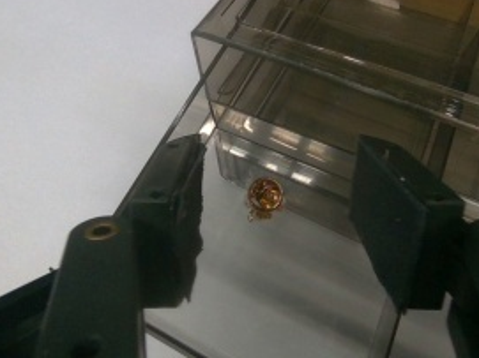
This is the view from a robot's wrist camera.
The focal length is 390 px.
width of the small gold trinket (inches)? 0.4
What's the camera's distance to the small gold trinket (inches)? 4.7
